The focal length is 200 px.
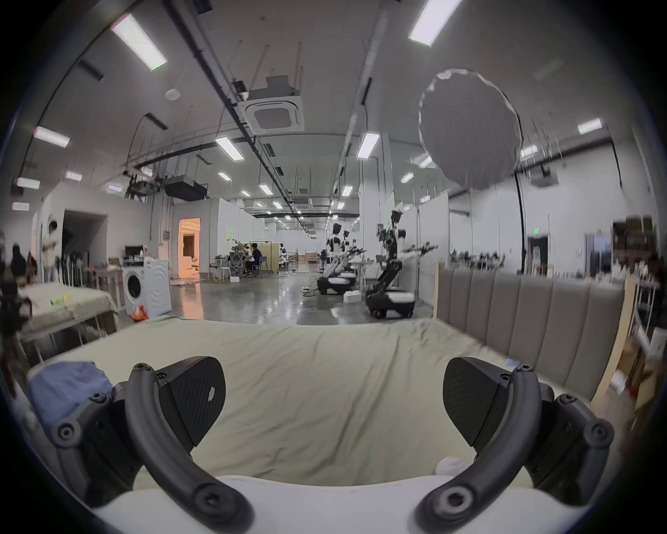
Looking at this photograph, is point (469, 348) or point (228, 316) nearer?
point (469, 348)

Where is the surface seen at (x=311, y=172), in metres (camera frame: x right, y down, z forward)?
(-0.999, -4.391, 8.464)

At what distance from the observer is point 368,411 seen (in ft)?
1.443

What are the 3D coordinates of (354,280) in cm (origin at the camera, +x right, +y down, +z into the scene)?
(52.9, 31.6, 484.1)

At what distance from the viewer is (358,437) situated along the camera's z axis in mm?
345

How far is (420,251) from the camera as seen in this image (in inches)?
100.89

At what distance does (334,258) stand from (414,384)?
3801 millimetres

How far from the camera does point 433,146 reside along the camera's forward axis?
1.201m

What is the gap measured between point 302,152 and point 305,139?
82.7 cm

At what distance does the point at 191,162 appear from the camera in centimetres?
603.0

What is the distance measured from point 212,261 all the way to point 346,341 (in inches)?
286.07

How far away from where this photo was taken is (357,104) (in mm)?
3424

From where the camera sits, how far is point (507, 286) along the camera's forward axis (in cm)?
63.4

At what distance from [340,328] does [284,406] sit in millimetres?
700

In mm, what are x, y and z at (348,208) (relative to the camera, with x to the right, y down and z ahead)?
(680, -2635, 8558)

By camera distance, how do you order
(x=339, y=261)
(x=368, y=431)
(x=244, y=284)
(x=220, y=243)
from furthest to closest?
1. (x=220, y=243)
2. (x=244, y=284)
3. (x=339, y=261)
4. (x=368, y=431)

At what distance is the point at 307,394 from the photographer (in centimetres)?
51.3

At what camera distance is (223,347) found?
76.4cm

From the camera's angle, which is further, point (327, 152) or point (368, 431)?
point (327, 152)

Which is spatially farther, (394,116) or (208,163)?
(208,163)

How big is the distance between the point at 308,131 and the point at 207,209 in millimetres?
4723

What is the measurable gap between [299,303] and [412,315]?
1958 mm

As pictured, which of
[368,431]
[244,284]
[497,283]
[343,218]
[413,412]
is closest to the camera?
[368,431]
